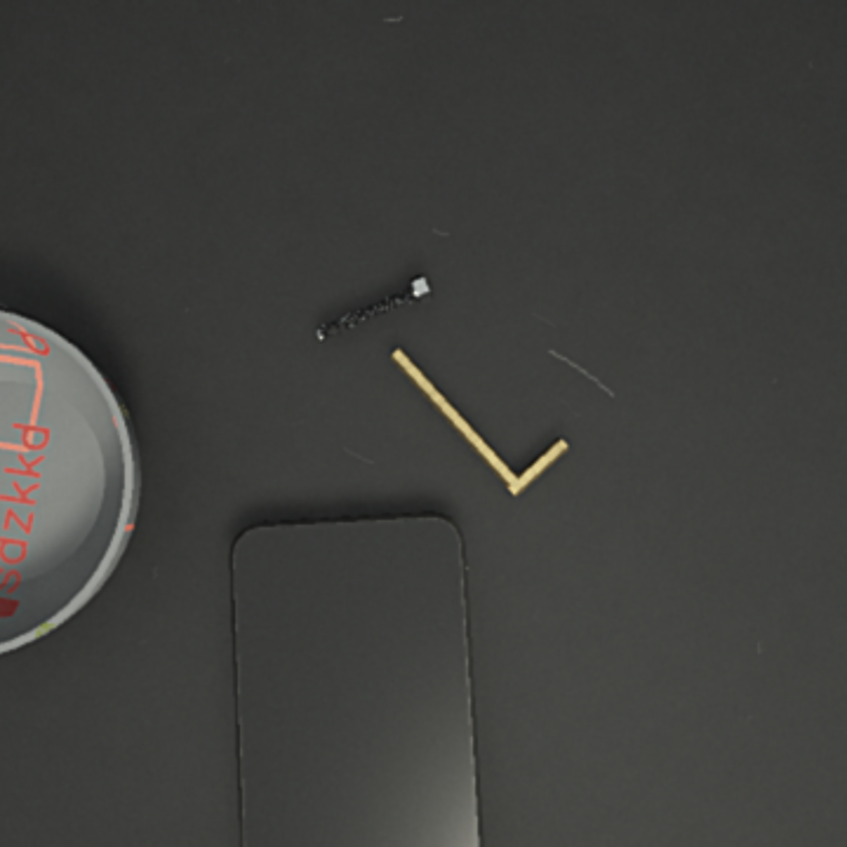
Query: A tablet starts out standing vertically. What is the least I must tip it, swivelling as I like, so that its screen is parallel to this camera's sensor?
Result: about 86°
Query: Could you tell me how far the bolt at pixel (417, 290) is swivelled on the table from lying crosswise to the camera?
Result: about 24°
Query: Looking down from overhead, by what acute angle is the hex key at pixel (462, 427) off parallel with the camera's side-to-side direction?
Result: about 48°
